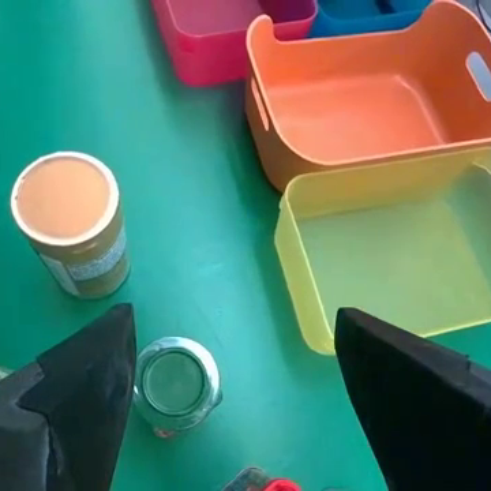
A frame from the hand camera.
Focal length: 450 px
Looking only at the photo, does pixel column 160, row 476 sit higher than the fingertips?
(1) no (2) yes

(1) no

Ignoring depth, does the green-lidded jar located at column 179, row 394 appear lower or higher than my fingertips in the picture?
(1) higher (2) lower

(2) lower

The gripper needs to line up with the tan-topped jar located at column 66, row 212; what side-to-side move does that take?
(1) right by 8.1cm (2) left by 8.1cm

(2) left by 8.1cm

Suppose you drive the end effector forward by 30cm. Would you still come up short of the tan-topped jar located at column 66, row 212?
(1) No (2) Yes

(1) No

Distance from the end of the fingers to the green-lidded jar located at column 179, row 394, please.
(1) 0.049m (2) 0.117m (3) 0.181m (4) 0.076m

(2) 0.117m

